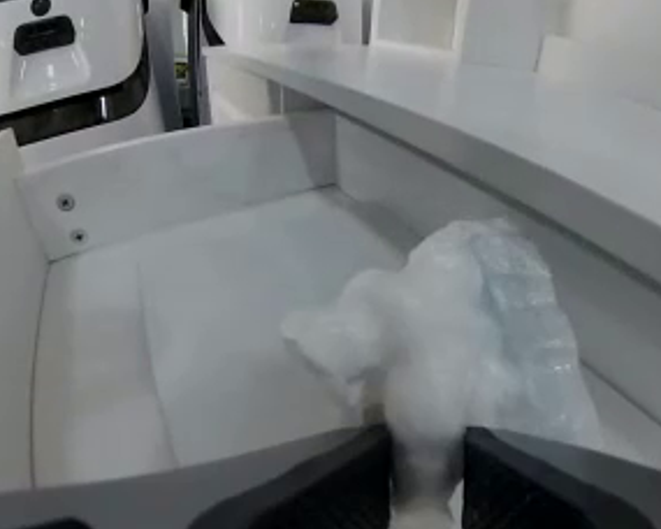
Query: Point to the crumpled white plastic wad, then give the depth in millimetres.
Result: (x=446, y=330), 100 millimeters
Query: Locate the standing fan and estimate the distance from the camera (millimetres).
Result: Not visible.
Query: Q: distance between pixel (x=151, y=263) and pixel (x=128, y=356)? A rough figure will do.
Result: 93 millimeters.
